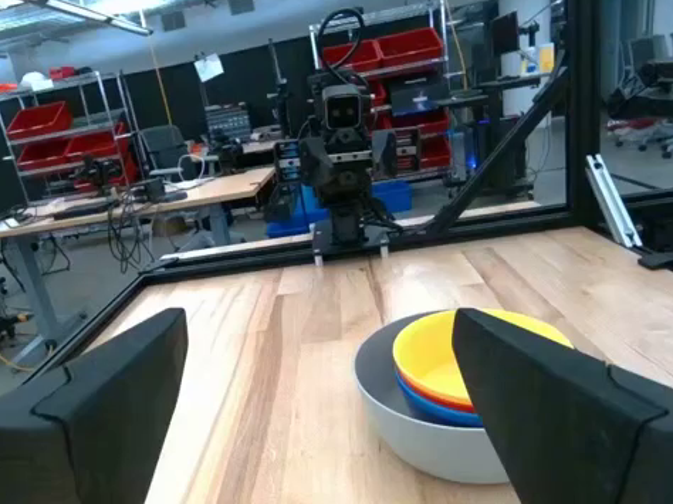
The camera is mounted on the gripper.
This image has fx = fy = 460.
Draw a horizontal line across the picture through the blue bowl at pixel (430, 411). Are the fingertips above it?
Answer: yes
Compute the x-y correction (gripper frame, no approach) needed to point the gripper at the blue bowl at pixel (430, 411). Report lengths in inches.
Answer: right by 3.5 in; down by 5.9 in
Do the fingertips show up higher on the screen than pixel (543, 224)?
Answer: no
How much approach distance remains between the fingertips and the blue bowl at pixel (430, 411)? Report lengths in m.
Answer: approximately 0.155 m
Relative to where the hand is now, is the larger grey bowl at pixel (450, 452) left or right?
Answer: right
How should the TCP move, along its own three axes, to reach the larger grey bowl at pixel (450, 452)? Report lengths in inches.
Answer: right by 3.7 in; down by 6.2 in; forward by 5.1 in
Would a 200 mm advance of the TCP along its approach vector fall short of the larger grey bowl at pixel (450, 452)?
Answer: no
